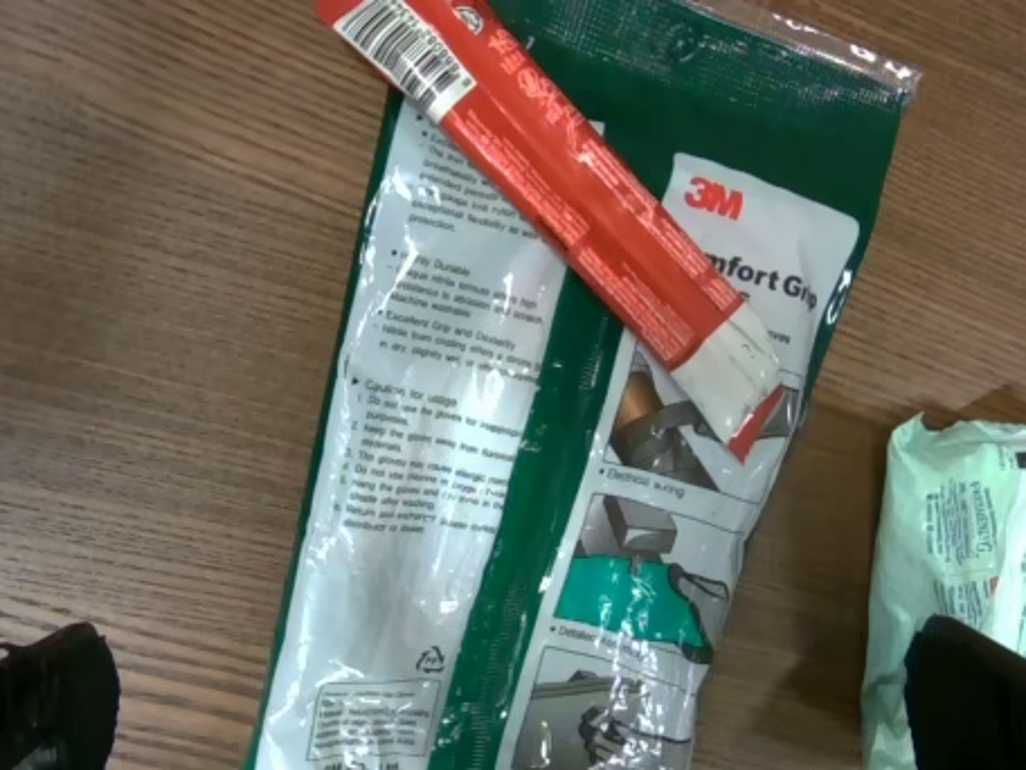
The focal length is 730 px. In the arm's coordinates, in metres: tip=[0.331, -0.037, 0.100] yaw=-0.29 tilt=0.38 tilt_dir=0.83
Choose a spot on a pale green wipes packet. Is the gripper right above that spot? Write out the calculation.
Pale green wipes packet: pixel (993, 485)
Going straight down, the gripper lands at: (459, 489)
Gap right in the picture ≈ 0.150 m
Gap up in the picture ≈ 0.000 m
Picture right, in the arm's axes = (cos(yaw), sin(yaw)) = (cos(-0.29), sin(-0.29)) = (0.958, -0.286)
Picture up, in the arm's axes = (-sin(yaw), cos(yaw)) = (0.286, 0.958)
Move = gap right × picture right + gap up × picture up = 0.150 × (0.958, -0.286) + 0.000 × (0.286, 0.958) = (0.144, -0.043) m
Target = tip + move = (0.331, -0.037) + (0.144, -0.043) = (0.475, -0.080) m
Length of the move = √(0.144² + (-0.043)²) = 0.150 m
Lined up (within 0.02 m)? 0.150 ≥ 0.02, so no
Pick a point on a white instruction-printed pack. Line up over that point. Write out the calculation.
White instruction-printed pack: pixel (534, 505)
Going straight down, the gripper lands at: (459, 489)
Gap right in the picture ≈ 0.020 m
Gap up in the picture ≈ -0.005 m
Picture right, in the arm's axes = (cos(yaw), sin(yaw)) = (cos(-0.29), sin(-0.29)) = (0.958, -0.286)
Picture up, in the arm's axes = (-sin(yaw), cos(yaw)) = (0.286, 0.958)
Move = gap right × picture right + gap up × picture up = 0.020 × (0.958, -0.286) + (-0.005) × (0.286, 0.958) = (0.018, -0.011) m
Target = tip + move = (0.331, -0.037) + (0.018, -0.011) = (0.349, -0.048) m
Length of the move = √(0.018² + (-0.011)²) = 0.021 m
Lined up before moving (within 0.02 m)? 0.021 ≥ 0.02, so no
